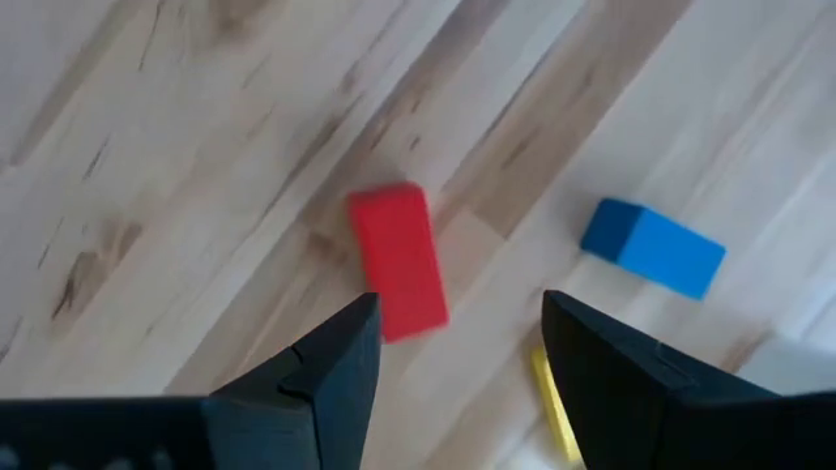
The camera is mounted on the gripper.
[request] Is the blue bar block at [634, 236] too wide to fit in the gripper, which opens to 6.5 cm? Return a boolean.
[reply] False
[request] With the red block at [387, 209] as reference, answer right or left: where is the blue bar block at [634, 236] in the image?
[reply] Right
